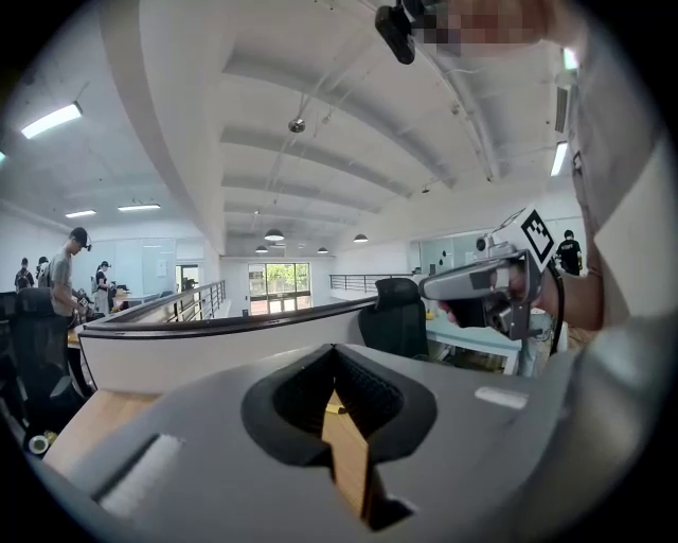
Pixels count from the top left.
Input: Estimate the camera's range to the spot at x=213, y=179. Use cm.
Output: I'd estimate 257.7 cm.
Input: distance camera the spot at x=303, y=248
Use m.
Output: Roughly 6.927 m.
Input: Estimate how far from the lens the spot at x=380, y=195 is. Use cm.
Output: About 532.0 cm.
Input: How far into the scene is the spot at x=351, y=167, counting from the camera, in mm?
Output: It's 3682 mm away.
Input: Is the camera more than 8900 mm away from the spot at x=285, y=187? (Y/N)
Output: N.
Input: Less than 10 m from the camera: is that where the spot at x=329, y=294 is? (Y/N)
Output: Y.
